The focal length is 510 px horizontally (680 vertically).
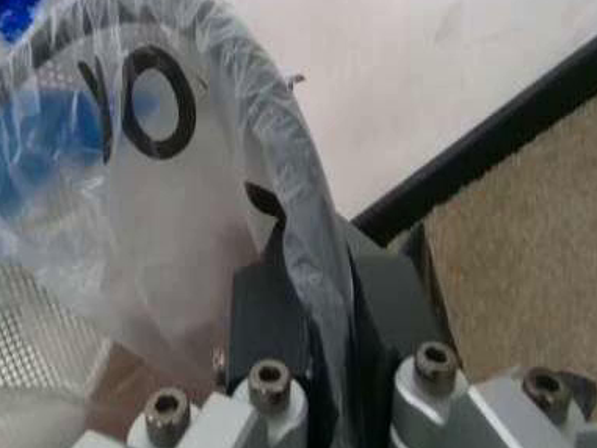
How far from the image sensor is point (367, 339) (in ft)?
0.329

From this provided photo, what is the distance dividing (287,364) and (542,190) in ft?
1.708

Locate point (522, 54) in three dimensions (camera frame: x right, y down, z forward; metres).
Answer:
(0.221, -0.126, 0.530)

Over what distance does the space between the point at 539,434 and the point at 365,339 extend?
0.034m

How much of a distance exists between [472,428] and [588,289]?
46.1 cm

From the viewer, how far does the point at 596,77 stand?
0.563 m

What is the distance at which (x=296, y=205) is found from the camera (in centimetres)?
10.6

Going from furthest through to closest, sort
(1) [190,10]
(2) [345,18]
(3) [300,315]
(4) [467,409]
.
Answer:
(2) [345,18] → (1) [190,10] → (3) [300,315] → (4) [467,409]

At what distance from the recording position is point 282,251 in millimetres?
114

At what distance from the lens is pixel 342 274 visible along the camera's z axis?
0.106 metres

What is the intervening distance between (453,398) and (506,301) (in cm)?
45.2

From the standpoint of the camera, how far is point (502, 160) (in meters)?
0.578

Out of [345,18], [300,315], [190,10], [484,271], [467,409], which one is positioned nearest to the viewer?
[467,409]

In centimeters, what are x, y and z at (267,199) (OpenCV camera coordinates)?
(-0.7, -0.4, 11.6)

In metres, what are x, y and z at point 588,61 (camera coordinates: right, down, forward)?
(0.297, -0.125, 0.552)

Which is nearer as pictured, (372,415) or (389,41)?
(372,415)

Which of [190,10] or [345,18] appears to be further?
[345,18]

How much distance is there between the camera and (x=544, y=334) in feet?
1.559

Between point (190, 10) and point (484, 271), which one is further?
point (484, 271)

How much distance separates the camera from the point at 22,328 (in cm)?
19.1

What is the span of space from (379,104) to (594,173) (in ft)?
0.731

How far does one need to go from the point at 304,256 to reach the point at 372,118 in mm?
421

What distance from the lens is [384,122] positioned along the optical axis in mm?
519
